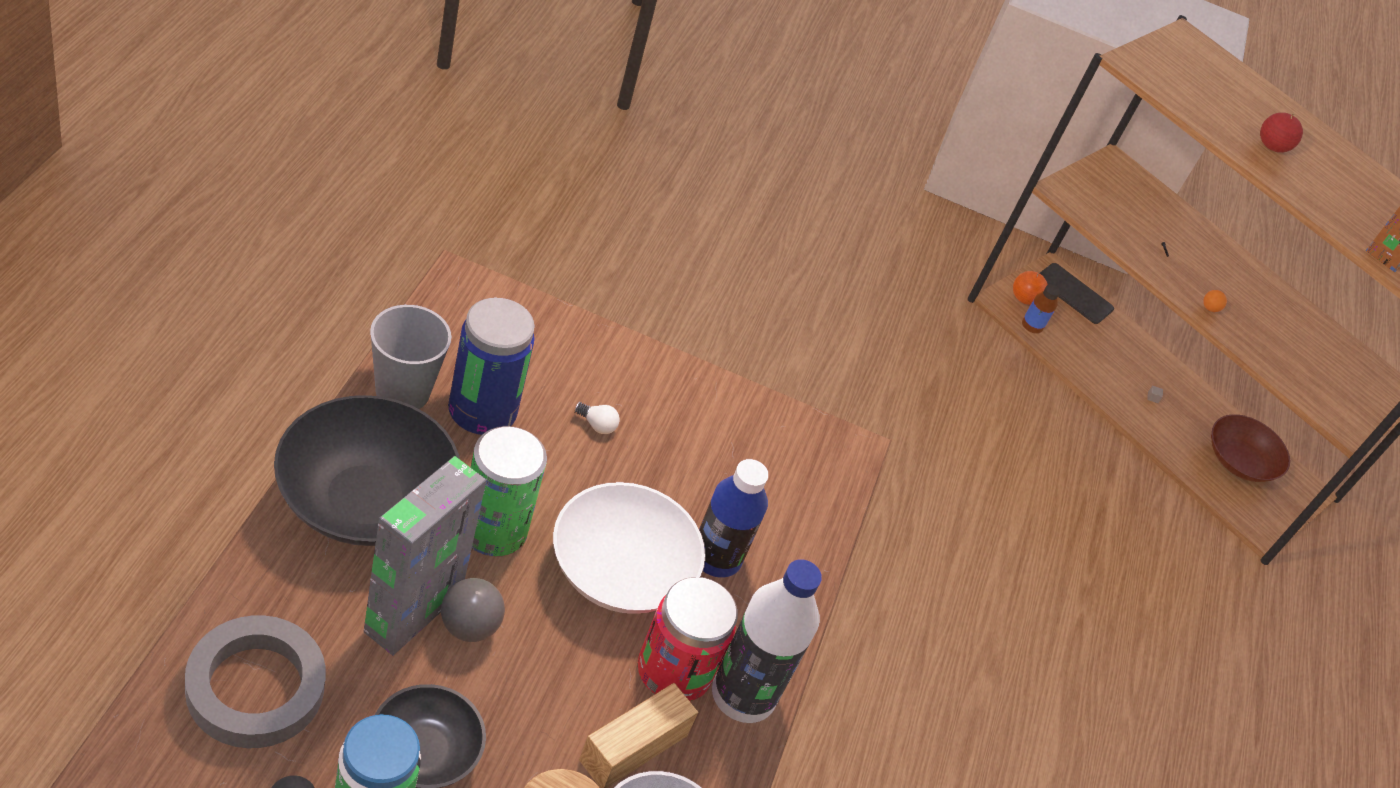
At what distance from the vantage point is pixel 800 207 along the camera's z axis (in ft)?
10.37

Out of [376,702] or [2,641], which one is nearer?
[376,702]

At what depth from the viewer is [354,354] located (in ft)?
8.63

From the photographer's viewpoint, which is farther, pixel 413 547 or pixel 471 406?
pixel 471 406

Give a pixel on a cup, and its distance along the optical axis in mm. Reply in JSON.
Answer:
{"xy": [412, 344], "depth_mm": 1555}

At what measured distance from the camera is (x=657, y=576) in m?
1.49

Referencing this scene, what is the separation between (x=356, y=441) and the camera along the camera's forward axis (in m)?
1.50

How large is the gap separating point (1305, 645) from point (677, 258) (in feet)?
4.38

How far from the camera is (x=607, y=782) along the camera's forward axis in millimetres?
1321

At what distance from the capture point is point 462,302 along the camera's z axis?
5.458ft

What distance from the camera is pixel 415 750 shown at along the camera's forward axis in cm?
117.1

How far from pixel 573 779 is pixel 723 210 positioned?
199.8cm

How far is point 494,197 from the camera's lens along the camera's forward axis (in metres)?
2.97

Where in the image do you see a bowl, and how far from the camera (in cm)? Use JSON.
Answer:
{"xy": [626, 546], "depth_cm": 150.0}

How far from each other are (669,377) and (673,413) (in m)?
0.05

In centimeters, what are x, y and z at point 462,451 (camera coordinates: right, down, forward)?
(-23.6, 5.7, 153.3)

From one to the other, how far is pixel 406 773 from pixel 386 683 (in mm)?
200

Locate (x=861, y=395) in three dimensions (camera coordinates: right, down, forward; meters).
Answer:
(0.298, 0.003, 2.852)

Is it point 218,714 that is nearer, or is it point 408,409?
point 218,714
